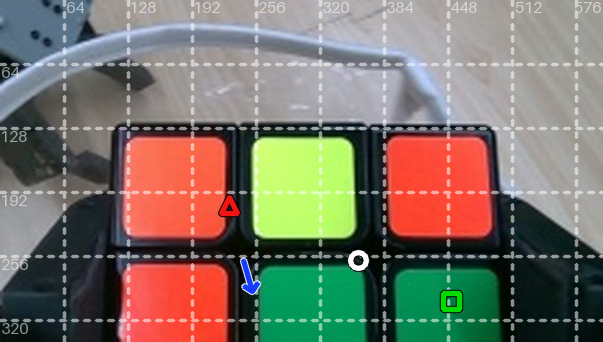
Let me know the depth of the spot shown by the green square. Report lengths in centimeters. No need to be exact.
8 centimeters
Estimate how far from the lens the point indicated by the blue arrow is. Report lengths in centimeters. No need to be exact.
8 centimeters
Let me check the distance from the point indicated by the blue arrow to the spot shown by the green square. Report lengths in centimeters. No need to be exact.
3 centimeters
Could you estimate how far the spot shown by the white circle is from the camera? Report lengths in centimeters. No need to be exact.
8 centimeters
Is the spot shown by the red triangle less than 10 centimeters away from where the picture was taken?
Yes
